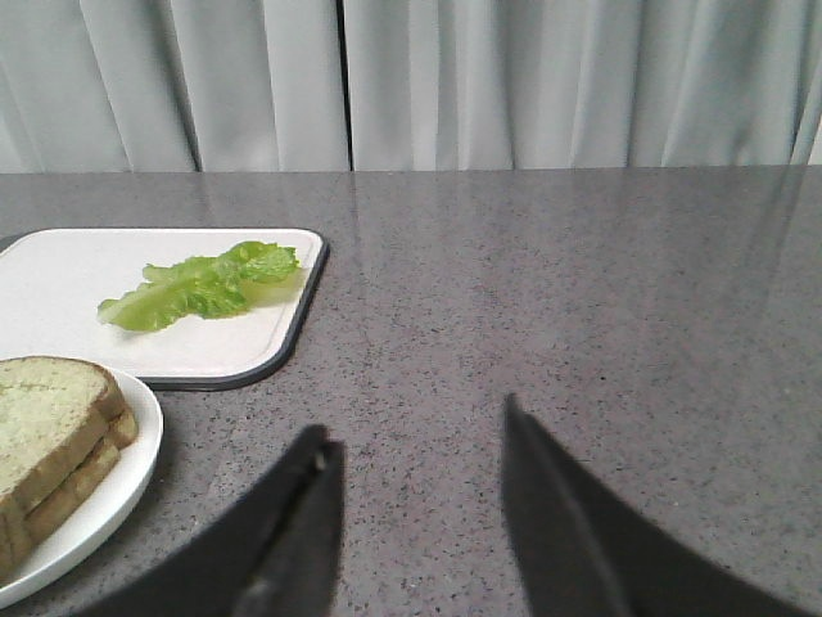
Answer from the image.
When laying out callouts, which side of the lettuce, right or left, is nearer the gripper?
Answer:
right
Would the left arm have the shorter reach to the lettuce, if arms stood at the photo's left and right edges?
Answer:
yes
